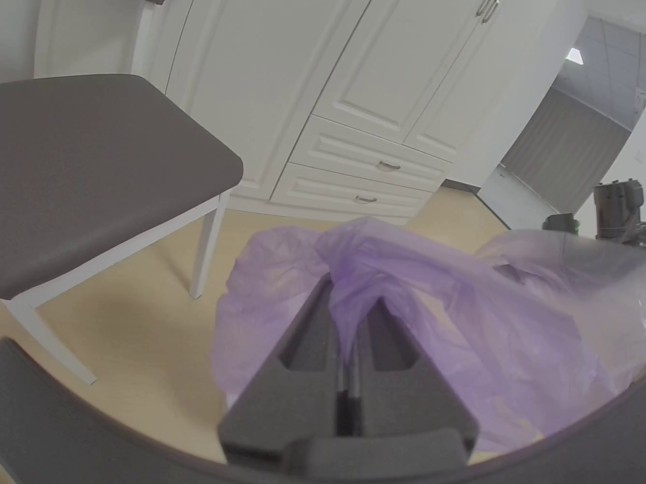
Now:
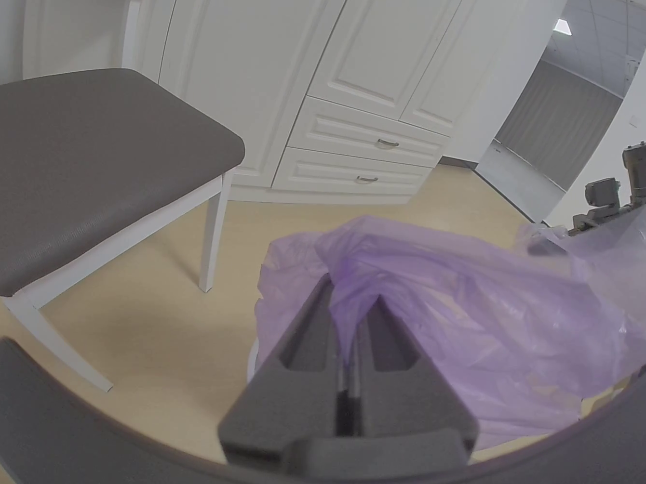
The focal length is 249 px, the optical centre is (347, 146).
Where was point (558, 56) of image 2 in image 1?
[569, 84]
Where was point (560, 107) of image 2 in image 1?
[568, 135]
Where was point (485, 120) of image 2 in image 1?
[490, 145]
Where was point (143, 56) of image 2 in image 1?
[152, 63]
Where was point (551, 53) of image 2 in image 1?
[562, 81]
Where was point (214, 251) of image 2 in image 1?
[207, 262]
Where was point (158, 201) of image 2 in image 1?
[155, 219]
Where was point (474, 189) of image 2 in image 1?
[474, 214]
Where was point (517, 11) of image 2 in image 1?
[529, 41]
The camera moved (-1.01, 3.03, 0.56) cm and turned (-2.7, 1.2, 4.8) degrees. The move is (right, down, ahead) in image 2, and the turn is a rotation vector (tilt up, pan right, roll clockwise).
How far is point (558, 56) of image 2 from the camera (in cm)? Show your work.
Match in image 1: (569, 84)
Lens distortion: too large to triangulate
Estimated depth ≈ 432.1 cm
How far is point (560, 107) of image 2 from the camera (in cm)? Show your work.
Match in image 1: (568, 135)
Lens distortion: too large to triangulate
Estimated depth ≈ 456.7 cm
